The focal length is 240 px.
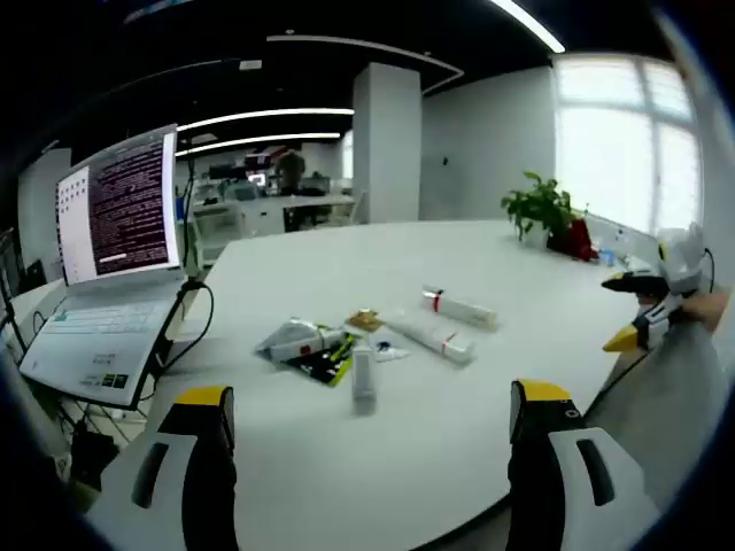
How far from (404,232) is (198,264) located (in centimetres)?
175.9

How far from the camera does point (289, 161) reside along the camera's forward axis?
12.528 ft

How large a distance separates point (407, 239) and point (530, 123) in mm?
2458

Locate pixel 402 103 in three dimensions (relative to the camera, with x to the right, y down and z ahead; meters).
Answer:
(0.386, -2.215, 2.597)

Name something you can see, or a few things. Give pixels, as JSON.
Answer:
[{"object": "laptop", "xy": [110, 253]}]

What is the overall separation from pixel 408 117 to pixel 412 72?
0.731m

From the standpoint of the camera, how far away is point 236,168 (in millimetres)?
4487

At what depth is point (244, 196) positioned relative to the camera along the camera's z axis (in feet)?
11.551

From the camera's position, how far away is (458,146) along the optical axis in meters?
3.047

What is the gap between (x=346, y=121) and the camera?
544.4 centimetres

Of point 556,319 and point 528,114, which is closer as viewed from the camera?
point 556,319

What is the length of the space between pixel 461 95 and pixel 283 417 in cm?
398.2

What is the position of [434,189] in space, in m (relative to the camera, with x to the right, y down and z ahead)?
(1.010, -1.379, 3.739)

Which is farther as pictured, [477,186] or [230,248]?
[477,186]

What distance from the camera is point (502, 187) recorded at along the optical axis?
8.472ft

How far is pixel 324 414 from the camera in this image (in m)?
0.262

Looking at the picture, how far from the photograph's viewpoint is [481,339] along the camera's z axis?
0.397 meters
